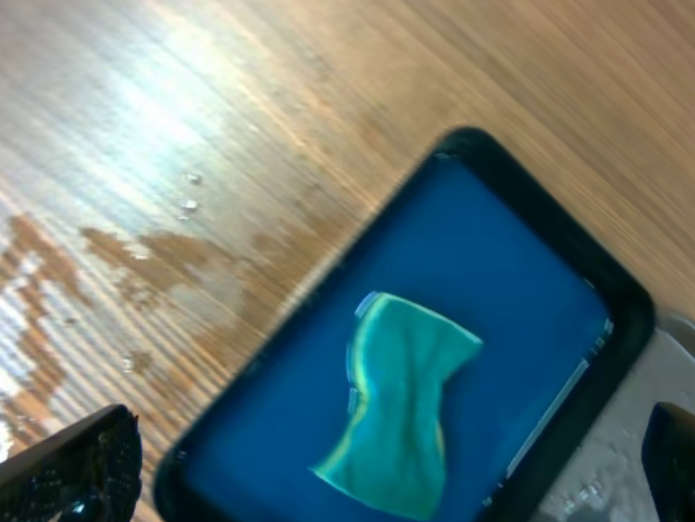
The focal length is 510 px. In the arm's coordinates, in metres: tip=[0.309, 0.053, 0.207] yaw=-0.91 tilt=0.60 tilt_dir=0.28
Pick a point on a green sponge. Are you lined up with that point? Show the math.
Green sponge: pixel (411, 346)
Spot straight below the gripper: (300, 342)
Error right in the picture ≈ 0.061 m
Error up in the picture ≈ 0.000 m
Picture right, in the arm's axes = (cos(yaw), sin(yaw)) = (cos(-0.91), sin(-0.91)) = (0.614, -0.790)
Picture up, in the arm's axes = (-sin(yaw), cos(yaw)) = (0.790, 0.614)
Move = error right · picture right + error up · picture up = 0.061 · (0.614, -0.790) + 0.000 · (0.790, 0.614) = (0.037, -0.048) m
Target = tip + move = (0.309, 0.053) + (0.037, -0.048) = (0.346, 0.005) m
Distance to move = √(0.037² + (-0.048)²) = 0.061 m
Lined up (within 0.02 m)? 0.061 ≥ 0.02, so no
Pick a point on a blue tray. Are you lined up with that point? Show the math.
Blue tray: pixel (480, 252)
Spot straight below the gripper: (300, 342)
Error right in the picture ≈ 0.115 m
Error up in the picture ≈ 0.058 m
Picture right, in the arm's axes = (cos(yaw), sin(yaw)) = (cos(-0.91), sin(-0.91)) = (0.614, -0.790)
Picture up, in the arm's axes = (-sin(yaw), cos(yaw)) = (0.790, 0.614)
Move = error right · picture right + error up · picture up = 0.115 · (0.614, -0.790) + 0.058 · (0.790, 0.614) = (0.116, -0.055) m
Target = tip + move = (0.309, 0.053) + (0.116, -0.055) = (0.425, -0.002) m
Distance to move = √(0.116² + (-0.055)²) = 0.128 m
Lined up (within 0.02 m)? 0.128 ≥ 0.02, so no
